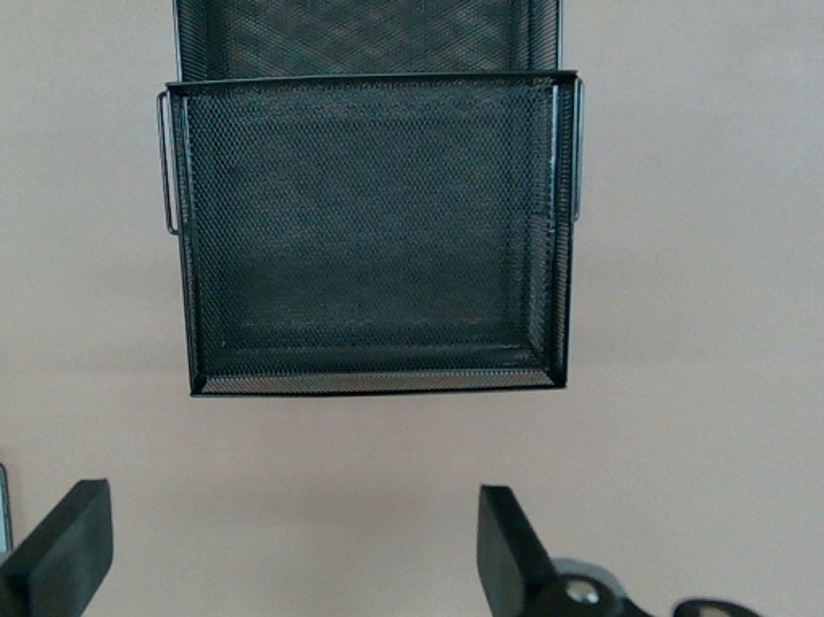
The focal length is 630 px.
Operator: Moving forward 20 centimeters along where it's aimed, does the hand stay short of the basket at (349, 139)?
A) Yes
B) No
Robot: A) Yes
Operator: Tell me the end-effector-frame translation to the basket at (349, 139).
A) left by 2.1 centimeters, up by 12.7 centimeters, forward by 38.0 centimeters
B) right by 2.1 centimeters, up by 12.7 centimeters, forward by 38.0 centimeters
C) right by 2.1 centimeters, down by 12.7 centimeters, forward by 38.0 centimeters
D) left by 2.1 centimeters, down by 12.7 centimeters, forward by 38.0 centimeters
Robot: B) right by 2.1 centimeters, up by 12.7 centimeters, forward by 38.0 centimeters
